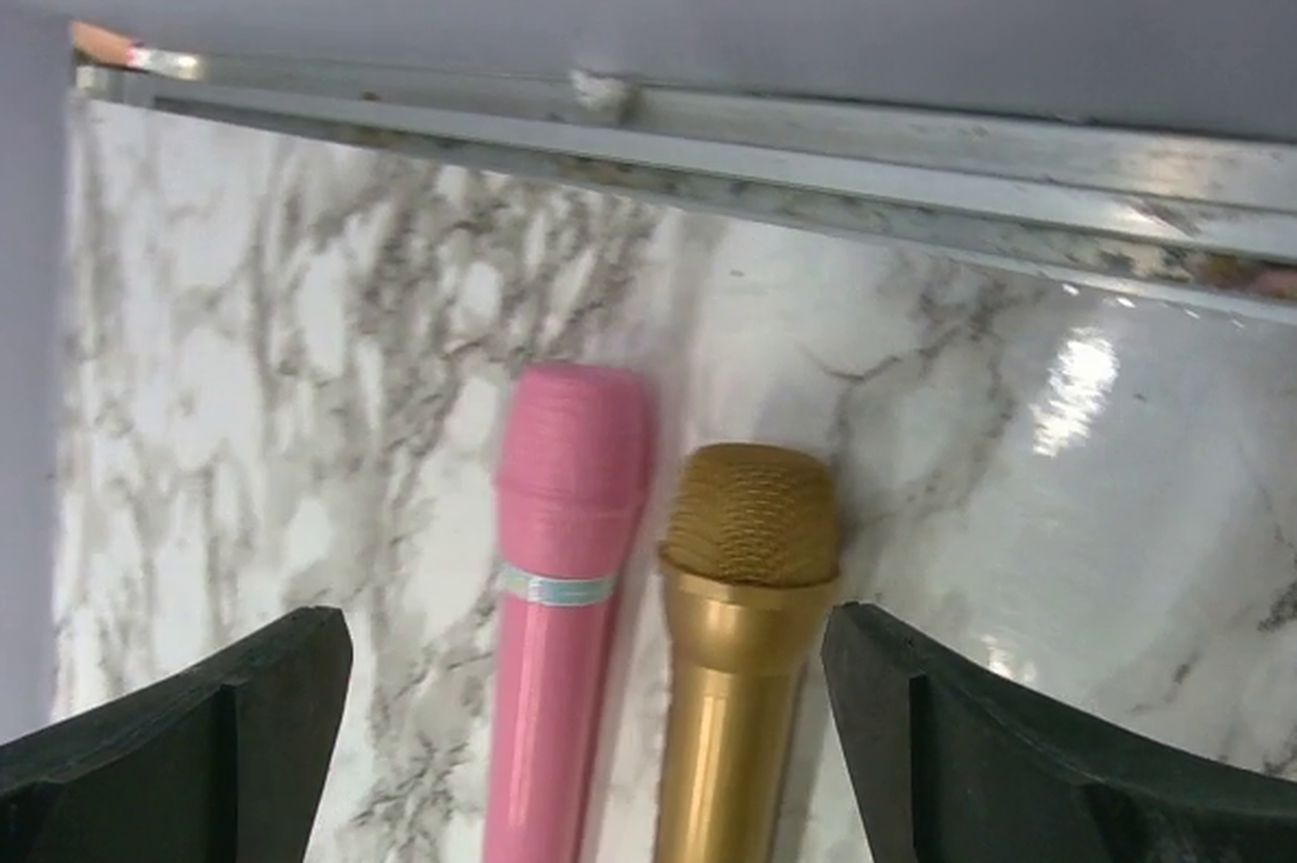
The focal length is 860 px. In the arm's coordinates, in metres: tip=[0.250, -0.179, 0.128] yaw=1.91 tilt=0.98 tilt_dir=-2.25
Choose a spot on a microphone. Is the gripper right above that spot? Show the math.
Microphone: at (748, 552)
Spot straight below the gripper: (802, 567)
Error right in the picture ≈ -0.010 m
Error up in the picture ≈ 0.005 m
Picture right, in the arm's axes = (cos(yaw), sin(yaw)) = (cos(1.91), sin(1.91)) = (-0.333, 0.943)
Picture up, in the arm's axes = (-sin(yaw), cos(yaw)) = (-0.943, -0.333)
Move = error right × picture right + error up × picture up = -0.010 × (-0.333, 0.943) + 0.005 × (-0.943, -0.333) = (-0.001, -0.011) m
New position = tip + move = (0.250, -0.179) + (-0.001, -0.011) = (0.249, -0.190) m
Length of the move = √((-0.001)² + (-0.011)²) = 0.011 m
Lined up (within 0.02 m)? 0.011 < 0.02, so yes
